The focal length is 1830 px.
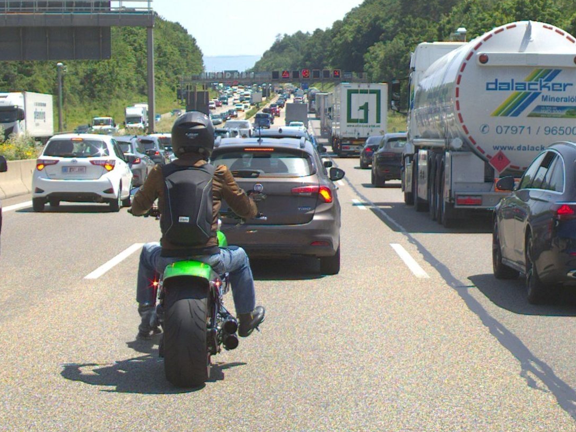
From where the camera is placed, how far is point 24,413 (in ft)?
33.0

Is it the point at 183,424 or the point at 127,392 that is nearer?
the point at 183,424

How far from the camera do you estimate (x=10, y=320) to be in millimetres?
14968

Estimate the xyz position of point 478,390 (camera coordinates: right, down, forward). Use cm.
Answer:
(116, 105, 1109)

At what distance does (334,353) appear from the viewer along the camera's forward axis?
12930mm

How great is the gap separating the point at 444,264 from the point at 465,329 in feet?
23.6

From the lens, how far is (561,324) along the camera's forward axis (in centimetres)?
1500

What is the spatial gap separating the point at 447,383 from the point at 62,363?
8.75 feet

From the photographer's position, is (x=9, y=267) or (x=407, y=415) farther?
(x=9, y=267)

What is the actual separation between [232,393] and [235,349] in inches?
14.9

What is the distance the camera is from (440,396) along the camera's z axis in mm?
10819

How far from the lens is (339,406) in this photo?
1036 centimetres

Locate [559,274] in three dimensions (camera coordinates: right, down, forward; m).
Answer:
(2.34, 0.50, 15.73)

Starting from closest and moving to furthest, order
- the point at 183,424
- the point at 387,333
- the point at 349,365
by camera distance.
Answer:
the point at 183,424 < the point at 349,365 < the point at 387,333

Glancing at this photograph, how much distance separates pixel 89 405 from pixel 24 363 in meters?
1.97

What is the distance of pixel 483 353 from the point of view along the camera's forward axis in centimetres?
1290

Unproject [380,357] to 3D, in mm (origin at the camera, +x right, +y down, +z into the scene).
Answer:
(638, 975, 12691)

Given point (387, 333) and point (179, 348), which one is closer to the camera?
point (179, 348)

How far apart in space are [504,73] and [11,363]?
1762cm

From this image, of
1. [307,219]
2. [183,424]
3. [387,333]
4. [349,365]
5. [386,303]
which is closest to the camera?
[183,424]

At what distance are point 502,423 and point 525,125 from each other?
758 inches

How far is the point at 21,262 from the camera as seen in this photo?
21.4 meters

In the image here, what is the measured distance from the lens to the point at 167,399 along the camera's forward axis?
1062 cm
